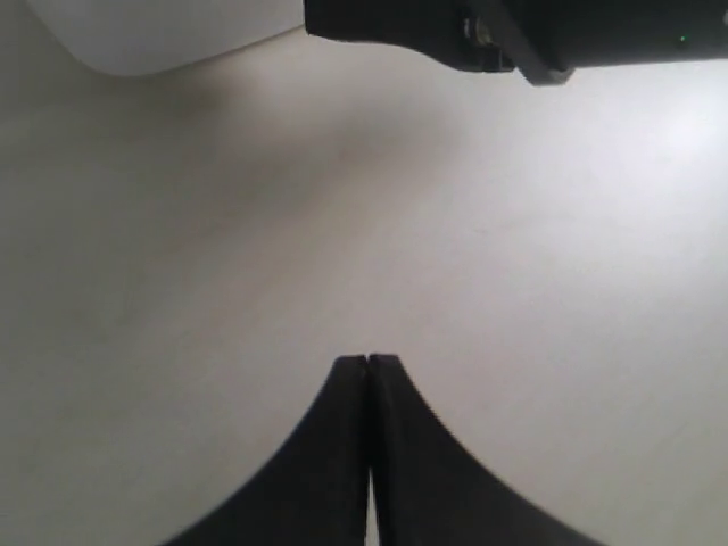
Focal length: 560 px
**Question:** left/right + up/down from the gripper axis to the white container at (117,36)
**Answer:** Left by 8.9cm; up by 7.1cm

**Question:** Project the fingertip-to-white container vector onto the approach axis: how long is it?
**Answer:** ~11.4cm

